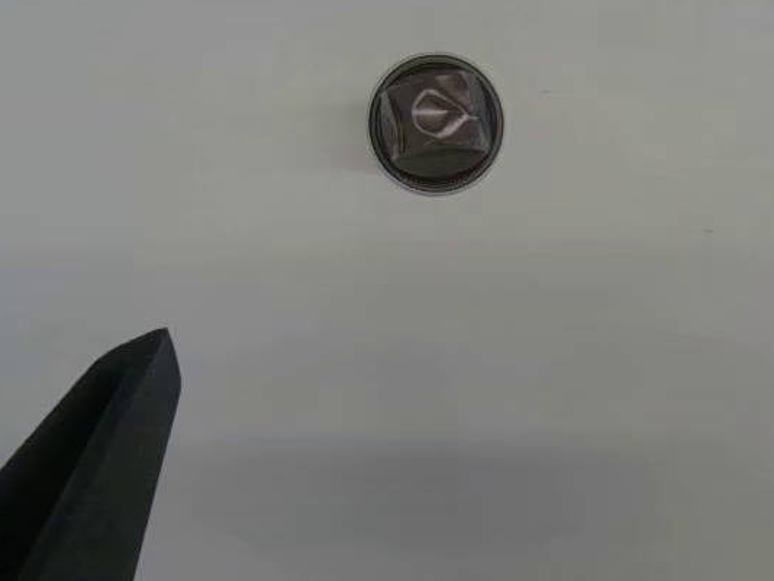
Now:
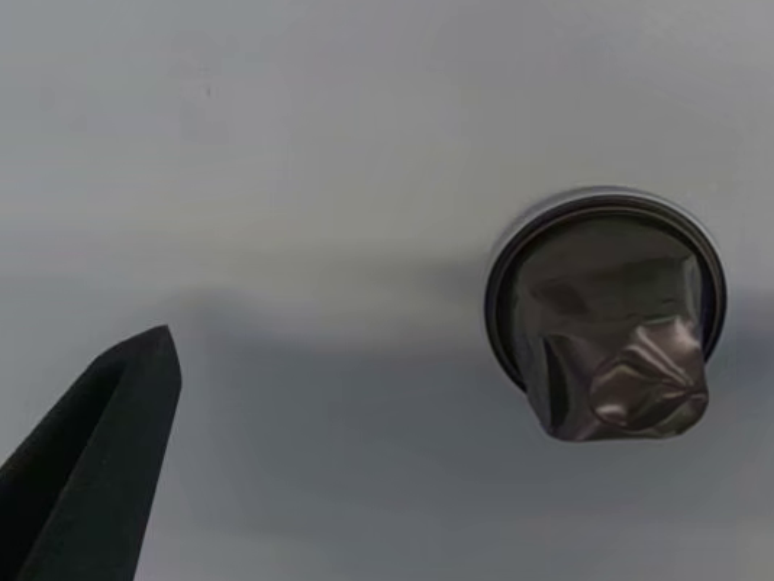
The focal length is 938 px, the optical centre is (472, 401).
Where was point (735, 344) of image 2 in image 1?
[513, 153]
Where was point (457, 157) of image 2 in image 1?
[348, 58]
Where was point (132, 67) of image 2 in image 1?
[176, 23]
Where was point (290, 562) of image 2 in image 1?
[265, 323]
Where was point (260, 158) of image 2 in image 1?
[243, 67]
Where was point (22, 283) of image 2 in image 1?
[110, 149]
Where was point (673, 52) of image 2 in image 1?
out of view
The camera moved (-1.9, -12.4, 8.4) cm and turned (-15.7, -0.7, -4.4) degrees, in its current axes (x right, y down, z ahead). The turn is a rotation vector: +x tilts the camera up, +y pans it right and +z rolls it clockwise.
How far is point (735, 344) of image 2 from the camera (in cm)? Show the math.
Match in image 1: (513, 153)
Lens distortion: small
Without the rotation = (513, 153) rotated by (15.7, 0.7, 4.4) degrees = (562, -147)
Shift in y = -147 - 344 = -491 px
Pixels from centre = -147 - 401 = -548 px
Depth = (focal length * move down - pixels from centre * move ahead) / shift = (938 * (-12.4) - (-548) * 8.4) / (-491) = (-11631.2 - (-4603.2)) / (-491) = -7028 / (-491) = 14.3 cm
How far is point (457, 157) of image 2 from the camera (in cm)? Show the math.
Match in image 1: (348, 58)
Lens distortion: small
Without the rotation = (348, 58) rotated by (15.7, 0.7, 4.4) degrees = (383, -284)
Shift in y = -284 - 157 = -441 px
Pixels from centre = -284 - 401 = -685 px
Depth = (focal length * move down - pixels from centre * move ahead) / shift = (938 * (-12.4) - (-685) * 8.4) / (-441) = (-11631.2 - (-5754)) / (-441) = -5877.2 / (-441) = 13.3 cm
